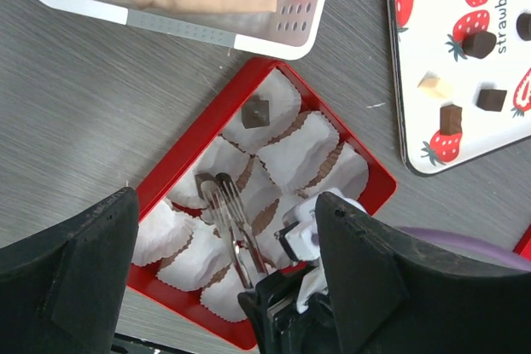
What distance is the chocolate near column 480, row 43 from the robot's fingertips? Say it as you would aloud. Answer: forty-two centimetres
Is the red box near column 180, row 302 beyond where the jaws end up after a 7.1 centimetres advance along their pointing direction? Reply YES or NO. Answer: NO
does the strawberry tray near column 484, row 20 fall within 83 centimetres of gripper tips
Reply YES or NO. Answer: YES
